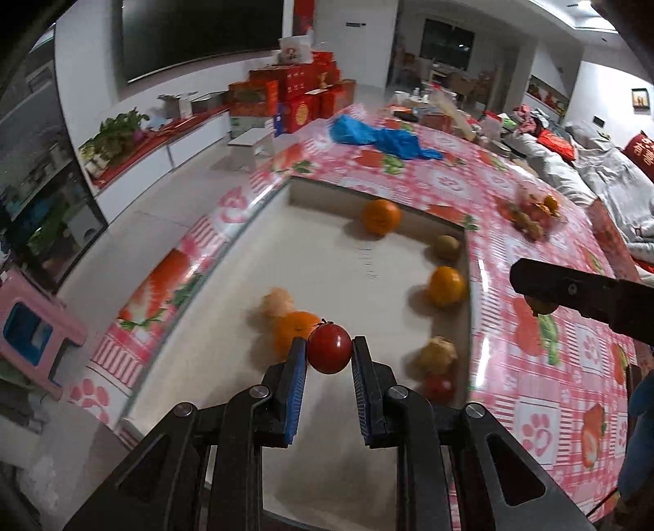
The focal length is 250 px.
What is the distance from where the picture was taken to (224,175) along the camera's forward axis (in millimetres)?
1312

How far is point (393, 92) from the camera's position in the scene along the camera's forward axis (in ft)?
10.771

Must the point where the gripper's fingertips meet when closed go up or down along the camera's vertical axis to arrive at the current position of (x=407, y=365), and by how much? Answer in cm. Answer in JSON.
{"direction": "down", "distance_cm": 3.3}

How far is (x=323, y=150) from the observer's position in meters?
0.391

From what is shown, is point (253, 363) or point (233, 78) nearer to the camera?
point (253, 363)

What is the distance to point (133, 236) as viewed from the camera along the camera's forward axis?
0.984 meters

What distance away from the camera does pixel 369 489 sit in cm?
12.6

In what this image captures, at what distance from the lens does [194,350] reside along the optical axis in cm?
17.5

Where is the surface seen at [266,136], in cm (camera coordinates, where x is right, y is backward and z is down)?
(-37.7, -130.7, -86.2)

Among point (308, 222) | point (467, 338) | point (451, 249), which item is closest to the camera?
point (467, 338)

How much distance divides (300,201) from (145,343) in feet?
0.739

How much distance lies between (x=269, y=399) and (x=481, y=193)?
0.462m

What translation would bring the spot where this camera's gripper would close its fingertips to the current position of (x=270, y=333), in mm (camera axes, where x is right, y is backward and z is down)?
(-46, -62, 8)

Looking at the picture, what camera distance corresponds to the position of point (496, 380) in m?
0.179

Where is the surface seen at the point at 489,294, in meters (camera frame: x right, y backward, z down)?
(0.176, -0.237, 0.017)

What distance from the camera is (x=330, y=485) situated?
126 mm

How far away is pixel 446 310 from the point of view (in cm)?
21.8

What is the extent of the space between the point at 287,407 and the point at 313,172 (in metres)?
0.340

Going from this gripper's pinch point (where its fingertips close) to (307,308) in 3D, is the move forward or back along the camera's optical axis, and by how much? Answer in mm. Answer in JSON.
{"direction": "forward", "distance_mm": 79}

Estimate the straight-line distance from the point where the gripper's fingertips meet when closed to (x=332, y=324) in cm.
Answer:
1.7

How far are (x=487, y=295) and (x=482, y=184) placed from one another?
287mm

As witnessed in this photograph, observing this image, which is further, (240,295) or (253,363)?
(240,295)

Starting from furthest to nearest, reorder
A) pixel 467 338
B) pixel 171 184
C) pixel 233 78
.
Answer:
1. pixel 233 78
2. pixel 171 184
3. pixel 467 338

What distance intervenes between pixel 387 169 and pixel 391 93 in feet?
13.594

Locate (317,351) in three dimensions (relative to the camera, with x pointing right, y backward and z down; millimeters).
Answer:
(-6, -113, 33)

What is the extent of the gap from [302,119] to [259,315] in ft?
6.980
